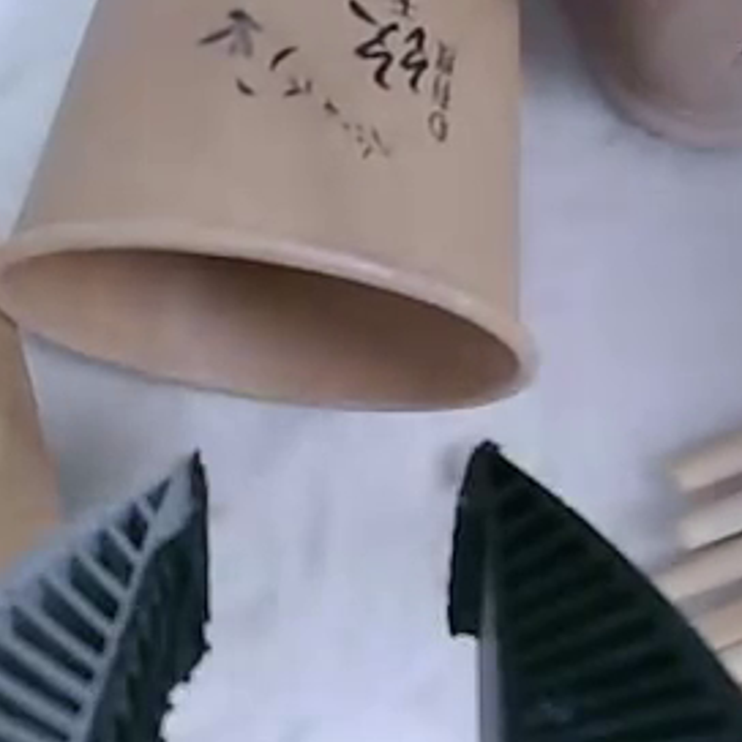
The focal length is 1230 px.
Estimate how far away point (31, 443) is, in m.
0.172
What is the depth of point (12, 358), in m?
0.175
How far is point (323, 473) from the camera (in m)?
0.195
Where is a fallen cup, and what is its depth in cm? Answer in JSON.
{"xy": [279, 88], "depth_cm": 13.9}
